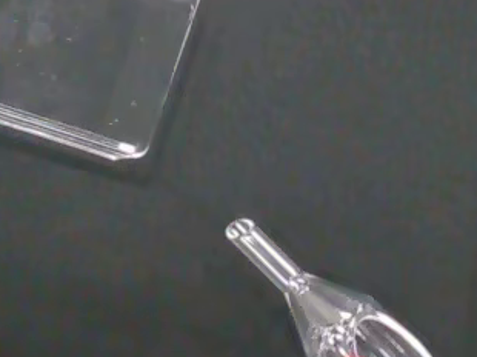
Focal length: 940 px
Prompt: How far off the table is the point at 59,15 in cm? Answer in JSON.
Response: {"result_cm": 0.0}

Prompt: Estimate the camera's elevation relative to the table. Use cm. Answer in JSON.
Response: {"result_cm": 37.9}

